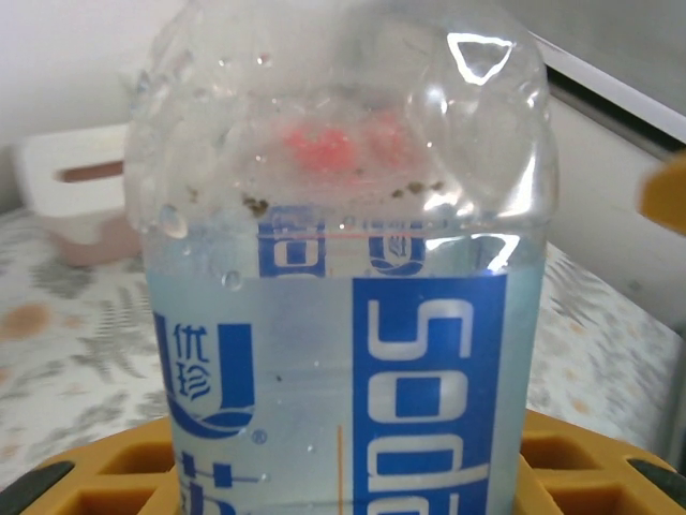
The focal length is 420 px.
| the surface at (x=77, y=117) vs the surface at (x=28, y=281) closest | surface at (x=28, y=281) |
| the surface at (x=65, y=179) vs the surface at (x=601, y=429) farther | surface at (x=601, y=429) |
| range to the surface at (x=123, y=222) (inches) | 17.1 |
| distance from the surface at (x=65, y=179) to the surface at (x=123, y=222) (inches) | 2.8 |
| range to the surface at (x=41, y=32) (inches) | 17.0 |
| direct distance the surface at (x=41, y=32)–the surface at (x=77, y=117) (inches) | 4.2 |
| straight-line distance the surface at (x=601, y=429) to the surface at (x=28, y=281) (inches) | 26.0 |
